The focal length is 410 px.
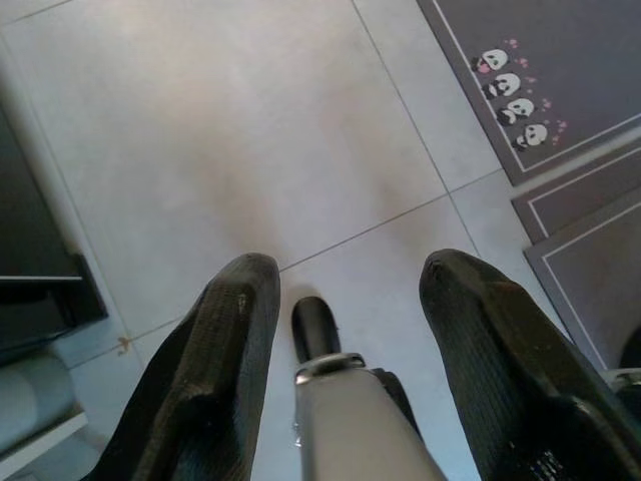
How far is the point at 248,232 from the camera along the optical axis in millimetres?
657

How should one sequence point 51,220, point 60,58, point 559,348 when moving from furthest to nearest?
point 60,58 → point 51,220 → point 559,348

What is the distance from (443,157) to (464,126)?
66 millimetres

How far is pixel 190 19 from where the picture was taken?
26.75 inches

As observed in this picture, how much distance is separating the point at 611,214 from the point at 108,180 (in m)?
0.841

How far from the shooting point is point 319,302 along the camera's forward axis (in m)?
0.647

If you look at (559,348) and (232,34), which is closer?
(559,348)

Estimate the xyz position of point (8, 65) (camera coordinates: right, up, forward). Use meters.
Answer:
(-0.525, 0.293, 0.670)

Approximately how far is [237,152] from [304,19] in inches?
10.17

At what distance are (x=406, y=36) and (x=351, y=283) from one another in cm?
43.2

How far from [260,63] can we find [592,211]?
2.009 feet

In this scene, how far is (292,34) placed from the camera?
2.242 ft

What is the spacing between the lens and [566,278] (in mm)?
671

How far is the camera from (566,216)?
2.230 feet

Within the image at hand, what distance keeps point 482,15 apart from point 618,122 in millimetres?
299

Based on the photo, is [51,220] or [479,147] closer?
[51,220]

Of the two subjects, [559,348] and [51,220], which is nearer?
[559,348]

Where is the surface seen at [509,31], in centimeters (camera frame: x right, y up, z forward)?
(32.1, 36.3, 69.6)

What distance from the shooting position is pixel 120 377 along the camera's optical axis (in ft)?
2.099

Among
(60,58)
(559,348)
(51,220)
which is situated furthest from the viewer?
(60,58)

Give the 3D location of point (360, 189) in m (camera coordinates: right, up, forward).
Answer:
(0.060, 0.084, 0.669)

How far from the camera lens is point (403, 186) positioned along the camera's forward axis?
0.673m

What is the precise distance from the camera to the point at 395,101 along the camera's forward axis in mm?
683
